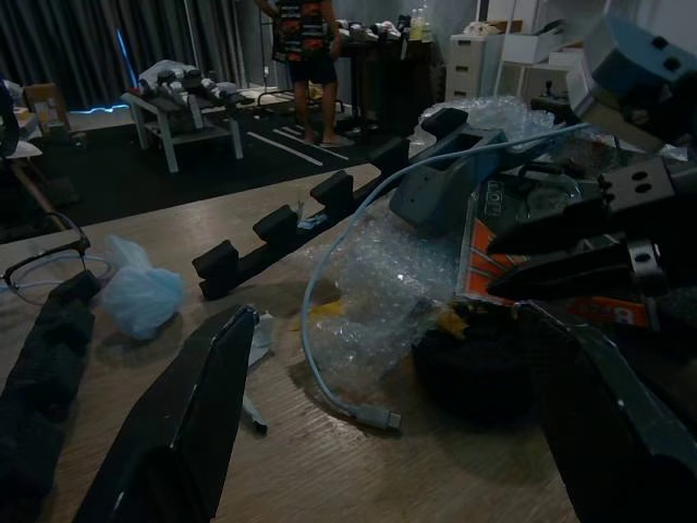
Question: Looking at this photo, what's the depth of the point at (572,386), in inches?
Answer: ~3.2 in

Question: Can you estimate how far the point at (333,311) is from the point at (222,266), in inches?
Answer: ~4.0 in

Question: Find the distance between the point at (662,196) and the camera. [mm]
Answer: ~202 mm

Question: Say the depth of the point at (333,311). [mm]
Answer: ~294 mm

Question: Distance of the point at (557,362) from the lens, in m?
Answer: ~0.086 m

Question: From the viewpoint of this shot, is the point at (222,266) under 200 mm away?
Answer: no

